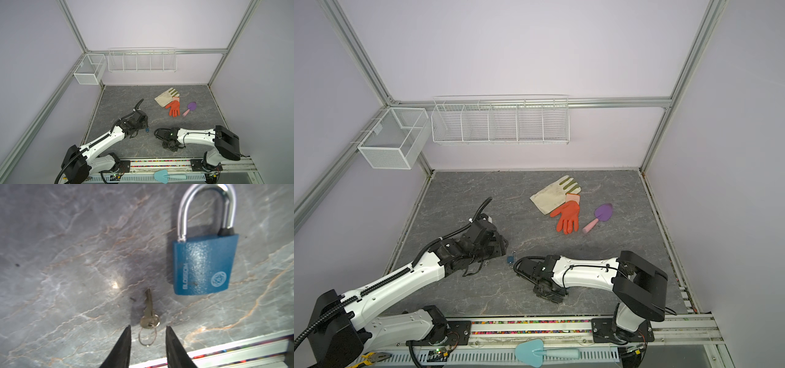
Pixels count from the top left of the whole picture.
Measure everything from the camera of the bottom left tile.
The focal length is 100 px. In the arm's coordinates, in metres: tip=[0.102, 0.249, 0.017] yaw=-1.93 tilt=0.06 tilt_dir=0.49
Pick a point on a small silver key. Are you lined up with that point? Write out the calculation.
Small silver key: pixel (149, 309)
Going straight down, the gripper lands at: (147, 326)
Gap right in the picture: about 0.002 m
Gap up in the picture: about 0.019 m
Picture right, in the arm's axes = (cos(yaw), sin(yaw)) = (cos(-1.93), sin(-1.93)) = (-0.352, -0.936)
Picture up, in the arm's axes = (-sin(yaw), cos(yaw)) = (0.936, -0.352)
Move = gap right * picture right + gap up * picture up = 0.002 * (-0.352, -0.936) + 0.019 * (0.936, -0.352) = (0.017, -0.009) m
New position = tip + move = (0.102, 0.249) + (0.017, -0.009) = (0.119, 0.240) m
Distance to move = sqrt(0.017^2 + (-0.009)^2) = 0.019 m
Lined up (within 0.02 m)? 0.019 < 0.02, so yes
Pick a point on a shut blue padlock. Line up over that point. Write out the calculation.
Shut blue padlock: pixel (205, 267)
Going straight down, the gripper lands at: (147, 326)
Gap right in the picture: about 0.036 m
Gap up in the picture: about 0.061 m
Picture right, in the arm's axes = (cos(yaw), sin(yaw)) = (cos(-1.93), sin(-1.93)) = (-0.352, -0.936)
Picture up, in the arm's axes = (-sin(yaw), cos(yaw)) = (0.936, -0.352)
Move = gap right * picture right + gap up * picture up = 0.036 * (-0.352, -0.936) + 0.061 * (0.936, -0.352) = (0.044, -0.055) m
New position = tip + move = (0.102, 0.249) + (0.044, -0.055) = (0.146, 0.194) m
Distance to move = sqrt(0.044^2 + (-0.055)^2) = 0.070 m
Lined up before moving (within 0.02 m)? 0.070 >= 0.02, so no
